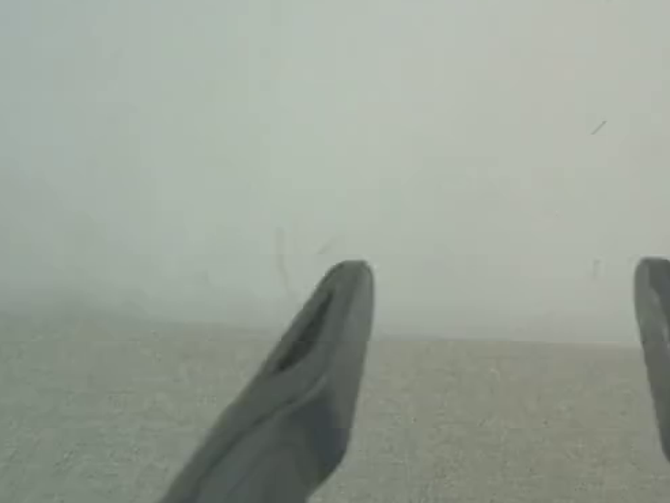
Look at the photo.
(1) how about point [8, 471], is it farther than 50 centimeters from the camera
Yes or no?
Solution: No
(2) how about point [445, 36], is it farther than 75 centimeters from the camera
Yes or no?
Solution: No
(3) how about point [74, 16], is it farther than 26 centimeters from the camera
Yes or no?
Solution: Yes
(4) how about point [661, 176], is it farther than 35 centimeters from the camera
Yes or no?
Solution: Yes
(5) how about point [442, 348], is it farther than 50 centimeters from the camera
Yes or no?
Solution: No
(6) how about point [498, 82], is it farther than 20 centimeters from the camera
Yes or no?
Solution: Yes
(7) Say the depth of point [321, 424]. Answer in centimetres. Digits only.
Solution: 8.2
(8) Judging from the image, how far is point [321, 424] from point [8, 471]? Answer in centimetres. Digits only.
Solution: 28.5
